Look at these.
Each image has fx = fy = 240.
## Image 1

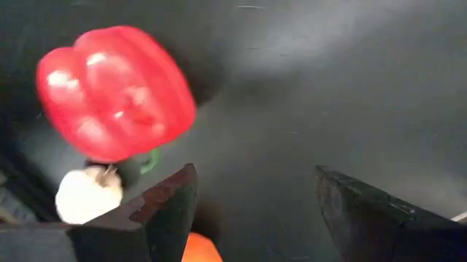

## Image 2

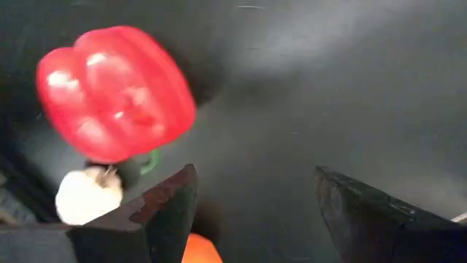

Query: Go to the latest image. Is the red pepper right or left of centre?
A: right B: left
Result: B: left
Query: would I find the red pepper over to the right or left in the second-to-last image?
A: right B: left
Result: B: left
